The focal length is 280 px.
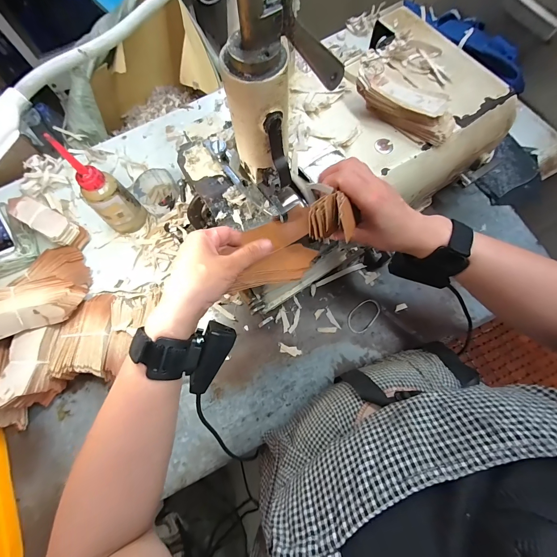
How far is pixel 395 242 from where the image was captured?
298 millimetres

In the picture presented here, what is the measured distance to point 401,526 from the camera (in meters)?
0.15

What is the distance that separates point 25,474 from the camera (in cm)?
38.1

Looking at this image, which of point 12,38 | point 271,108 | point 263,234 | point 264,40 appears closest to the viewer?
point 264,40

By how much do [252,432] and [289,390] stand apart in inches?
3.01

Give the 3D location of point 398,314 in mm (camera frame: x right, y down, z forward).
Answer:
(193, 58, 447)

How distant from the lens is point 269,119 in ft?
0.71

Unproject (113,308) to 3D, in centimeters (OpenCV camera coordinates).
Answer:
(-23.5, 4.3, 39.9)

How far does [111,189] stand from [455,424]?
48.9 cm

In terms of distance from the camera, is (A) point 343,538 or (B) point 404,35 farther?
(B) point 404,35

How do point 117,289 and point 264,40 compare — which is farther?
point 117,289

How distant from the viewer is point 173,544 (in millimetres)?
815

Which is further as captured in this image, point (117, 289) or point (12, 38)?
point (12, 38)

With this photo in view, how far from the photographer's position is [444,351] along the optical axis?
0.35m

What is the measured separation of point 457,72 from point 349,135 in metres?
0.19

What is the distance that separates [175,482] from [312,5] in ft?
3.60

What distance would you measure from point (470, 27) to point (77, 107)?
2.995 feet

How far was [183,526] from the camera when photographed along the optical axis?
836 mm

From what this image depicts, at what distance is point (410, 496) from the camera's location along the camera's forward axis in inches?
6.39

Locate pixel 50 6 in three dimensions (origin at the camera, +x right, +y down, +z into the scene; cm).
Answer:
(-129.9, -154.5, 158.7)

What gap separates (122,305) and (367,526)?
38.5cm

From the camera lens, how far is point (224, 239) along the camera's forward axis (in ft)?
0.99

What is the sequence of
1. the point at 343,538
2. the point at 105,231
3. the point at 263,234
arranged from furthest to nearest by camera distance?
the point at 105,231, the point at 263,234, the point at 343,538
